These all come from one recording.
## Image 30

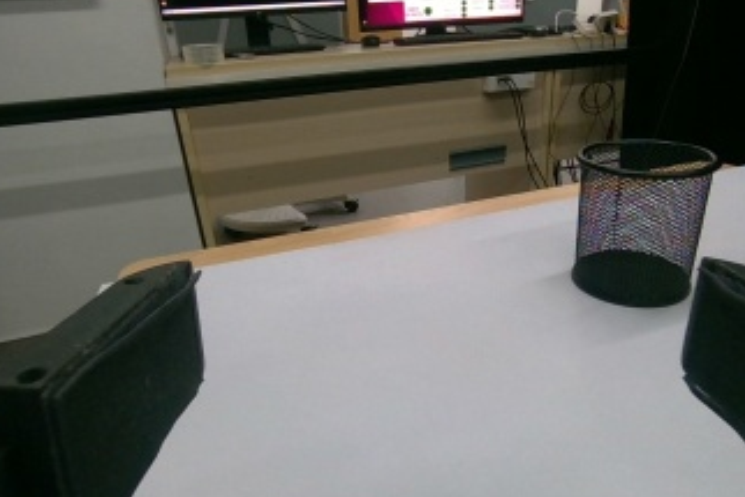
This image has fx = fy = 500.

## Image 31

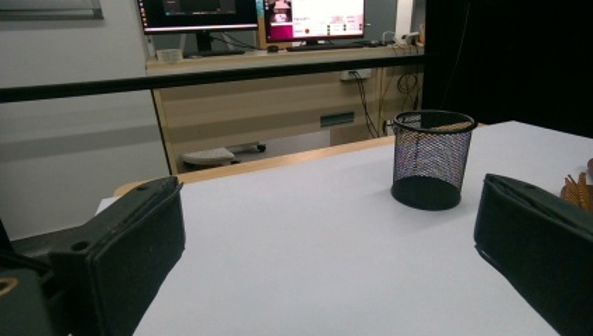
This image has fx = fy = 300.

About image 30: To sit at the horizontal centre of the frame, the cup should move left.
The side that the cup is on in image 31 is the right.
